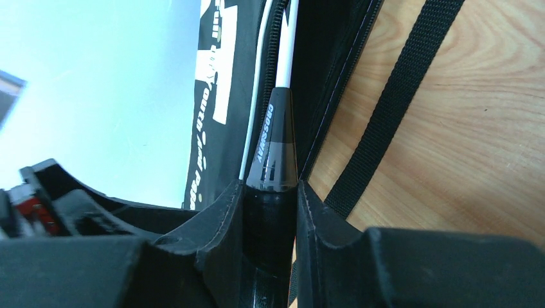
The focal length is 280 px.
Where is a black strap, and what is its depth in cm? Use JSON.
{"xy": [405, 67], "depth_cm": 14.9}
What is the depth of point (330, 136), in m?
0.198
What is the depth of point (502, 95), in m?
0.114
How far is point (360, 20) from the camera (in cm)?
17.3
